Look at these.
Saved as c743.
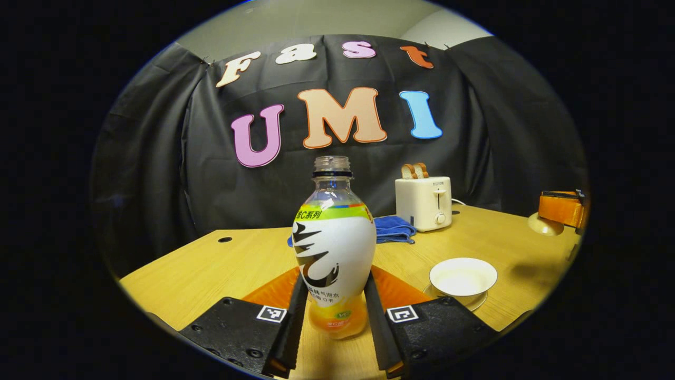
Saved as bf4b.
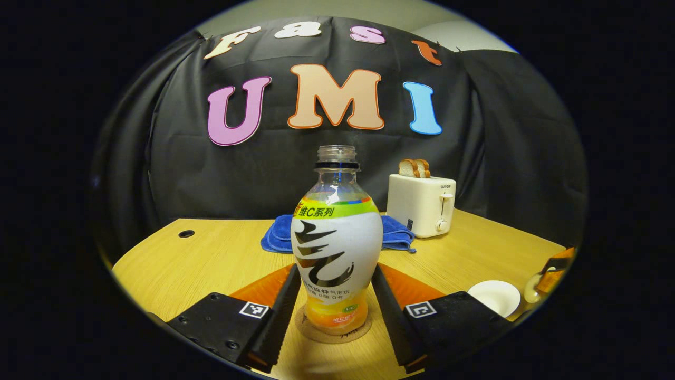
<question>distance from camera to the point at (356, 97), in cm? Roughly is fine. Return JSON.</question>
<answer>{"estimate_cm": 52}</answer>
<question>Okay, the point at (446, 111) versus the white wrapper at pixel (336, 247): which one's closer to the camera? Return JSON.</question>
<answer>{"estimate": "white wrapper at pixel (336, 247)"}</answer>
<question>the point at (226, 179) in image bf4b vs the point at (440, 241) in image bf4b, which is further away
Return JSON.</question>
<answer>{"estimate": "point at (226, 179) in image bf4b"}</answer>
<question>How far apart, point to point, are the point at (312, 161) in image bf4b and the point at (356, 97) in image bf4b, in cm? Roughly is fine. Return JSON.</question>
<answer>{"estimate_cm": 32}</answer>
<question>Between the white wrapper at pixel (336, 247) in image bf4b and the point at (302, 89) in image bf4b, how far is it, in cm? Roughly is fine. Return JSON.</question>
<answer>{"estimate_cm": 60}</answer>
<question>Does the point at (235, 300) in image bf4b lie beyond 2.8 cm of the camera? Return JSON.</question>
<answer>{"estimate": true}</answer>
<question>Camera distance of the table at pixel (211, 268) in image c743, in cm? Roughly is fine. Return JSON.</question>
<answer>{"estimate_cm": 26}</answer>
